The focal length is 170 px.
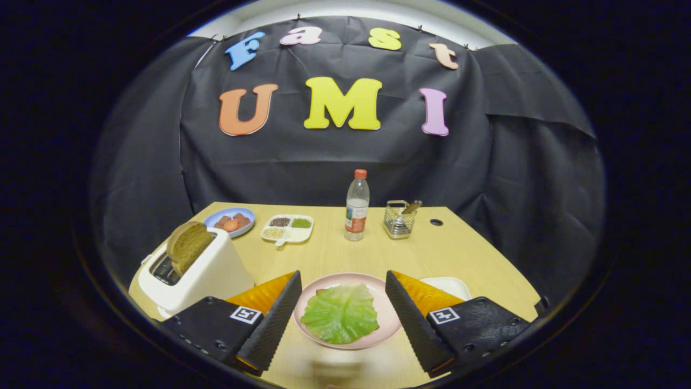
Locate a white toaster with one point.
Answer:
[208, 273]

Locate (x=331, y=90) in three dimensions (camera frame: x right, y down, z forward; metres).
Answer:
(-0.089, -0.572, 0.654)

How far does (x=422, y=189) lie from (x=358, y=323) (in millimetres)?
843

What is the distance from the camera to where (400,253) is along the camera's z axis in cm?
45.6

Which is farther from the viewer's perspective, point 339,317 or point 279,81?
point 279,81

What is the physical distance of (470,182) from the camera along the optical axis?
0.842 m

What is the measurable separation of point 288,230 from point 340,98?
2.241 feet

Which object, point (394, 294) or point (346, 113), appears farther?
point (346, 113)

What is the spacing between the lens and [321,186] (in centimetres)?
82.4

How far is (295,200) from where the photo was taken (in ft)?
2.717

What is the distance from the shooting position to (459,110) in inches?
27.29

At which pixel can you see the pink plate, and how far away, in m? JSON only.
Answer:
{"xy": [386, 310], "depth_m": 0.255}

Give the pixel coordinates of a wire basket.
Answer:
(400, 220)

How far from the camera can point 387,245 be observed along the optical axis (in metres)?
0.496

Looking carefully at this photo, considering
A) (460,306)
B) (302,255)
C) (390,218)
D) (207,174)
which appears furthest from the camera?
(207,174)

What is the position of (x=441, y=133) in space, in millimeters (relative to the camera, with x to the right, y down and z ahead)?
(480, -391, 760)

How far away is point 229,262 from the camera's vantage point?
20.6cm

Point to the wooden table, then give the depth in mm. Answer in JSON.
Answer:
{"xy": [464, 254], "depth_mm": 435}

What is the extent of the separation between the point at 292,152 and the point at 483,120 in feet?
3.571

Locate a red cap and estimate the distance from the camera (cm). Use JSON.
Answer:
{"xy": [360, 174], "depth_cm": 44.2}

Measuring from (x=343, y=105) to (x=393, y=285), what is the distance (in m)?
0.815

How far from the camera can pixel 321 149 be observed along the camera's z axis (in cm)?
76.6

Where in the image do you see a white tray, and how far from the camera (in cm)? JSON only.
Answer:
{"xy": [451, 285], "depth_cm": 30.7}
